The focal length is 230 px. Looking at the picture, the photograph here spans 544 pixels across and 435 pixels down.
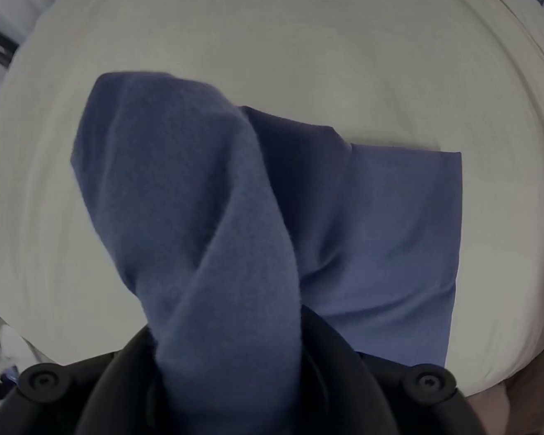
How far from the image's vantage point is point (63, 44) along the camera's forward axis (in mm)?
155

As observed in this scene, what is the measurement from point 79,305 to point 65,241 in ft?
0.18

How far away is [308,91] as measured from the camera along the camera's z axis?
15.5 centimetres

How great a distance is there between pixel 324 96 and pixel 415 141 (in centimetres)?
7.8

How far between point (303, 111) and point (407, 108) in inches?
3.45

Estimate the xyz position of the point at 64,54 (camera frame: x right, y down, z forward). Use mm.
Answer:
(-240, -189, 154)

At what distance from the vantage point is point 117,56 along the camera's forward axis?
0.506ft

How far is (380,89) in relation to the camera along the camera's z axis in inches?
6.15

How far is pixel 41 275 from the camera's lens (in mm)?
142

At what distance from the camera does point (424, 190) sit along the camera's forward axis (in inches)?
5.96

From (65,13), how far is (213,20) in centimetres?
28.4

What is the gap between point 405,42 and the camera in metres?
0.16

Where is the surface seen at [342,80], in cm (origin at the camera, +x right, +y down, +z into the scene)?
(5.7, -10.1, 15.6)

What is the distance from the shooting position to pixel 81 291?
143 mm

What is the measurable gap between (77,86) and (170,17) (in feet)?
0.39

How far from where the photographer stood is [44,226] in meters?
0.14

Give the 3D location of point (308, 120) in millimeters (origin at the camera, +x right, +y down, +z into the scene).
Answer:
(27, -67, 154)

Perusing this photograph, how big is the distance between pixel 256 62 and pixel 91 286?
220mm
